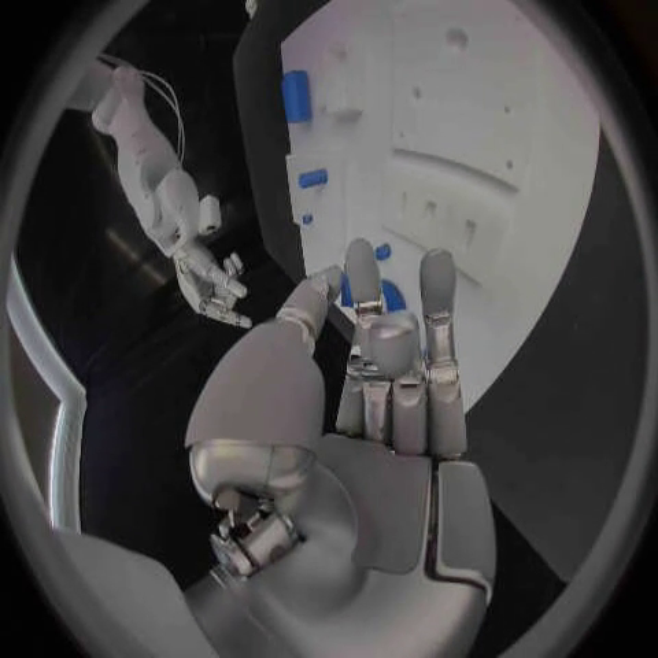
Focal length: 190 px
1. Tell me how far into the scene the point at (172, 305) sits, measured from the camera.
(a) 106.8 cm (b) 64.2 cm
a
2. Depth reading at the point at (177, 247)?
(a) 25.3 cm (b) 49.4 cm
a
3. Which has the larger depth value, the point at (472, 246) or the point at (370, 191)?
(a) the point at (472, 246) (b) the point at (370, 191)
b
4. I'm wondering how far the point at (416, 133) is from the point at (466, 272).
(a) 9.7 cm (b) 5.5 cm (c) 16.8 cm
a
5. how far is it the point at (172, 305) to the point at (370, 191)
(a) 222.3 cm (b) 150.7 cm
b
6. Distance of the point at (213, 289) from the lens?
(a) 34.7 cm (b) 21.0 cm
a
7. Say the depth of the point at (416, 133).
(a) 10.6 cm (b) 6.0 cm
a
8. What's the spatial distance between the point at (213, 289) and the point at (177, 247)?
(a) 2.9 cm (b) 1.5 cm (c) 5.6 cm (d) 10.9 cm
d
